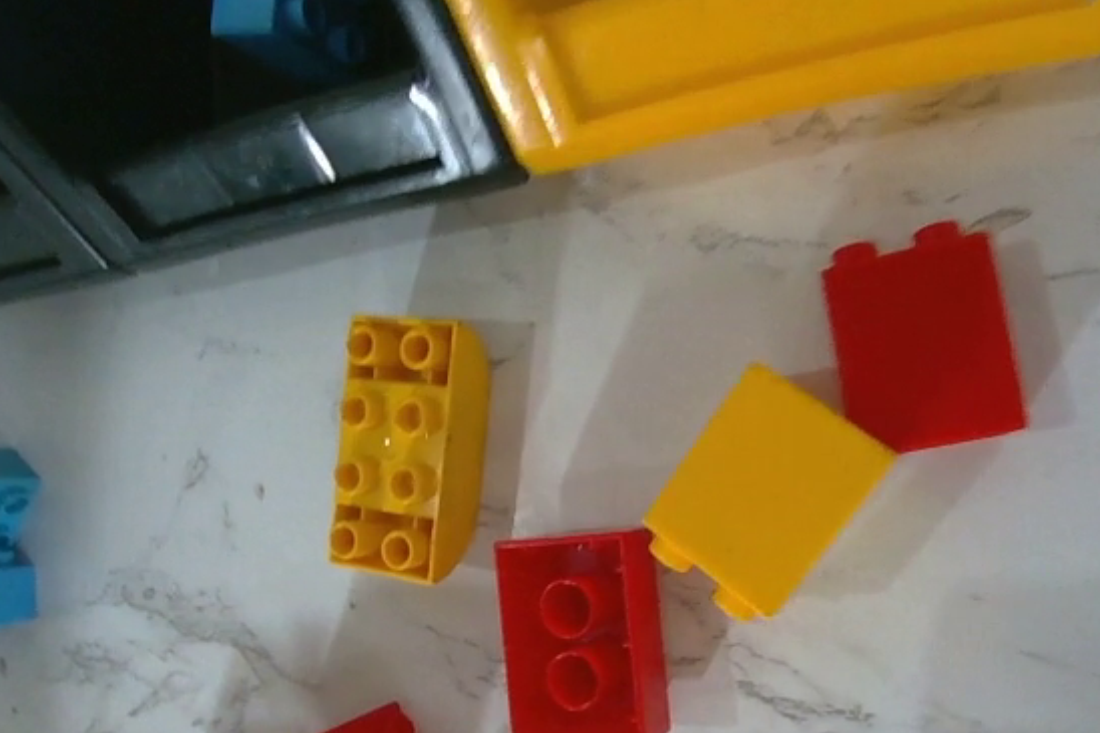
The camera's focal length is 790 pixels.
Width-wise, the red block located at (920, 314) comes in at 30 millimetres.
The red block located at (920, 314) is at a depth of 150 millimetres.
